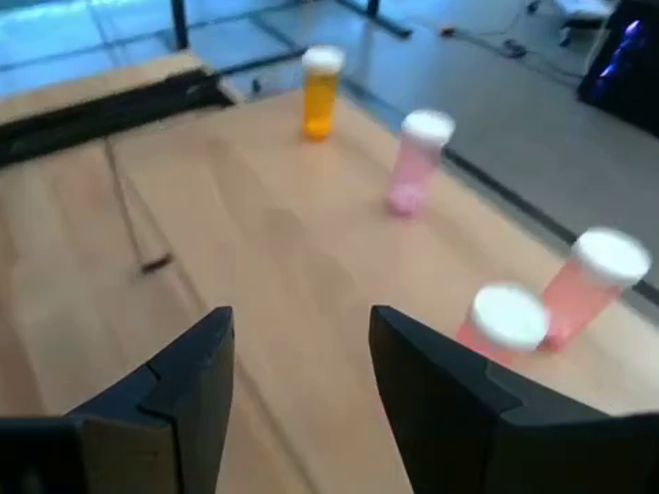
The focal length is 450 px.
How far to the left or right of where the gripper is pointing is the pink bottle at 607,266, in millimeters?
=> 127 mm to the right
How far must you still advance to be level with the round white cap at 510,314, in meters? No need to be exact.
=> 0.05 m
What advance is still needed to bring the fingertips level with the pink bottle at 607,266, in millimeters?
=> 68 mm
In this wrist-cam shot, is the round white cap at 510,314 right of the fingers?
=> yep
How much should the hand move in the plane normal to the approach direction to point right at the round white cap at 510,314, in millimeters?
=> 78 mm to the right / 24 mm down
